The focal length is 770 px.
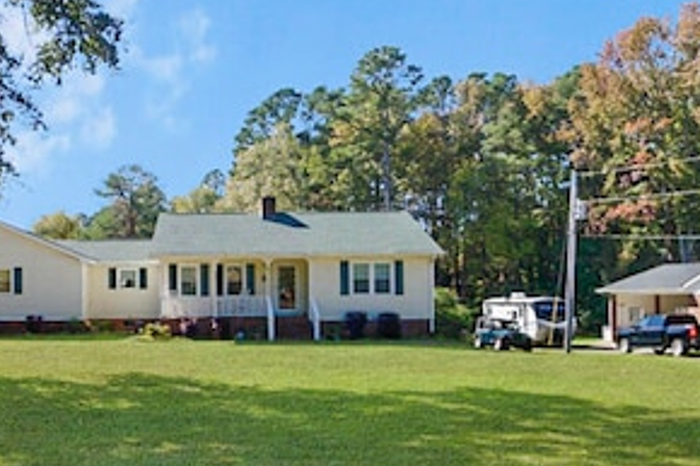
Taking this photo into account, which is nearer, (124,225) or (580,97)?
(580,97)

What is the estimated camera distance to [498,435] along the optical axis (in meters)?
9.60

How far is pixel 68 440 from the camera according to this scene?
322 inches

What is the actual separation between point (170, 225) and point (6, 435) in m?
23.0

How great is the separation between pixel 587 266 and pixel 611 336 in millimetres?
11561

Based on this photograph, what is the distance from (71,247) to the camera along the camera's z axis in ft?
104

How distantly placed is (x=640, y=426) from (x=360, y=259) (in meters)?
19.1

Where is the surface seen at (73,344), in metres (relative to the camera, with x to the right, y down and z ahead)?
(-9.02, 3.62, 23.75)

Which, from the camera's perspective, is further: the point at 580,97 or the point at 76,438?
the point at 580,97

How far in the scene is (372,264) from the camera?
97.9ft

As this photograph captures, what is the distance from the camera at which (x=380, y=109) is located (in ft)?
165

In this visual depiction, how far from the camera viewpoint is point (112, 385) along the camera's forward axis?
13.3 metres

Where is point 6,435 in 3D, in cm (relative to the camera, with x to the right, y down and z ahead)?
(-400, 236, 828)

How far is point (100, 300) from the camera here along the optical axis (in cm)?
3105

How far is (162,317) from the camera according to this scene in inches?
1127

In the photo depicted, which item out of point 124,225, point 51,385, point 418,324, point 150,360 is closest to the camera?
point 51,385

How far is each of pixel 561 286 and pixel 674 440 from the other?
125 ft

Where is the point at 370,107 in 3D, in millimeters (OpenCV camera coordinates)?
(974, -7787, 49916)

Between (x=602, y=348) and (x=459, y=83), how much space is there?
26931 millimetres

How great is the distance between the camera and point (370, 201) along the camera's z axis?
4938cm

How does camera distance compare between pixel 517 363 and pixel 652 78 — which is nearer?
pixel 517 363

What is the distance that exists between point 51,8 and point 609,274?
39.5 metres

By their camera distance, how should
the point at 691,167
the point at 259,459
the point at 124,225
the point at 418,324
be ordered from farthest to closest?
the point at 124,225
the point at 691,167
the point at 418,324
the point at 259,459
